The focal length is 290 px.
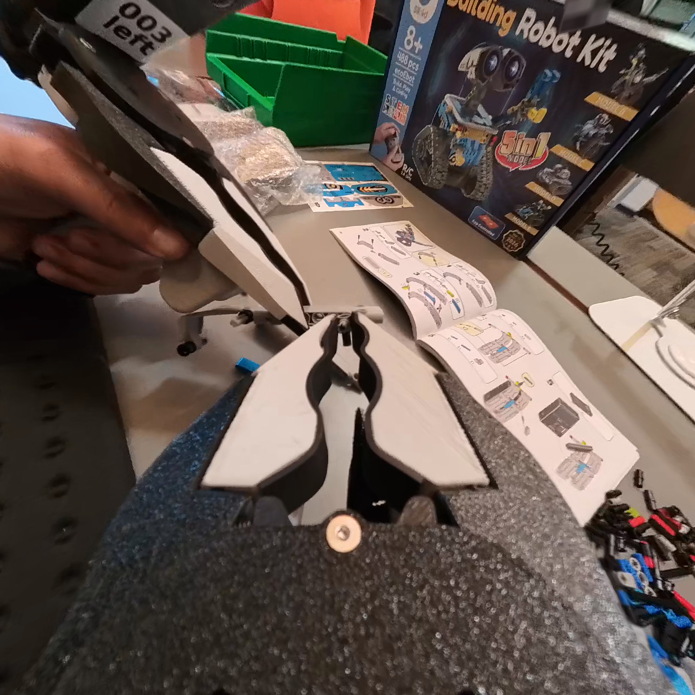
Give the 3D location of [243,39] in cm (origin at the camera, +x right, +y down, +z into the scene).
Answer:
(-17.0, -50.1, 47.4)

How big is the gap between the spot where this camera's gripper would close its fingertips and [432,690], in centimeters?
13.0

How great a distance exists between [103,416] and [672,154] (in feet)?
1.783

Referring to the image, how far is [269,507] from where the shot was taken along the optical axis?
0.058 metres

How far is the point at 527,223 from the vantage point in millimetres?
393

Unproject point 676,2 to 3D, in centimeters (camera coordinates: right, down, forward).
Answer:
(337.1, -353.0, 298.5)

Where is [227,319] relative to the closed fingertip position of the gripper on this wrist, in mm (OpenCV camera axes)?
(-100, -8, 95)

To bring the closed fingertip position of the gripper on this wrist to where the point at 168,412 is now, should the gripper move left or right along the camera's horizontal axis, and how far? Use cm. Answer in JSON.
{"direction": "left", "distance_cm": 11.8}

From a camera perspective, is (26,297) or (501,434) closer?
(501,434)

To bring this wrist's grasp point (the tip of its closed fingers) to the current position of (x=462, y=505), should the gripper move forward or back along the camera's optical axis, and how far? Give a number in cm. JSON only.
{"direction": "back", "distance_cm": 9.3}

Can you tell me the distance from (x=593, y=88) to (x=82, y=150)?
0.431 meters

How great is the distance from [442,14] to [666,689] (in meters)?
0.545

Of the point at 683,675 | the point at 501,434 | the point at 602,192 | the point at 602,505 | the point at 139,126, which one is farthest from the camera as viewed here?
the point at 602,192

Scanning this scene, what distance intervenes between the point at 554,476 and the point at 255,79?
2.376 ft

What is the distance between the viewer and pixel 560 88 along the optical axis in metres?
0.306

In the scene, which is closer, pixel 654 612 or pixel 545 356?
pixel 654 612

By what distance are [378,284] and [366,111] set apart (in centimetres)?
36.4

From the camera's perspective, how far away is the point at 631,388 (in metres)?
0.319

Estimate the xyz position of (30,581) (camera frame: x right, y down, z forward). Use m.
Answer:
(-0.133, 0.099, 0.123)

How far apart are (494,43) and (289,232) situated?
1.023 feet

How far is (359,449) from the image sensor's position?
0.680 feet

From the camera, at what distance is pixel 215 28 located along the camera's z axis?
45.4 centimetres

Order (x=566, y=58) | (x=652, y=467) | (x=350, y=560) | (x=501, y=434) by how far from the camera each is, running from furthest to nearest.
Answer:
(x=566, y=58), (x=652, y=467), (x=501, y=434), (x=350, y=560)

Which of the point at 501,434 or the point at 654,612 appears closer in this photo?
the point at 501,434

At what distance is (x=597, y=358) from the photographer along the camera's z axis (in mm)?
336

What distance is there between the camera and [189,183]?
130 mm

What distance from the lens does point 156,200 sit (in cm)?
12.4
